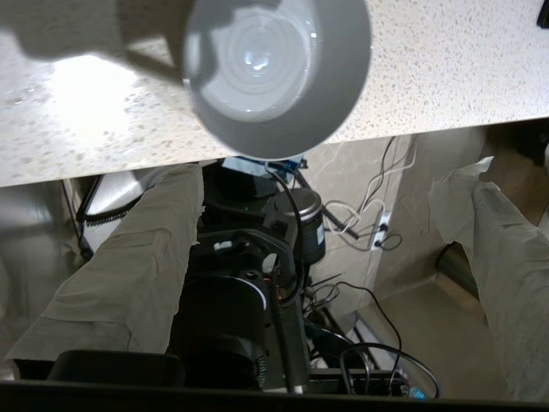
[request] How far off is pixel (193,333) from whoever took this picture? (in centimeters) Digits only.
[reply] 29.5
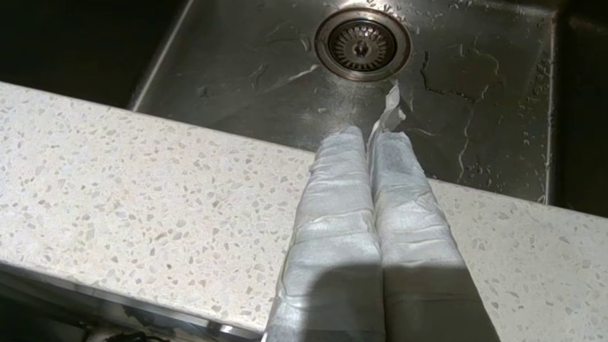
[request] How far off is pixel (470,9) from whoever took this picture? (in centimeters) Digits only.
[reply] 61.0
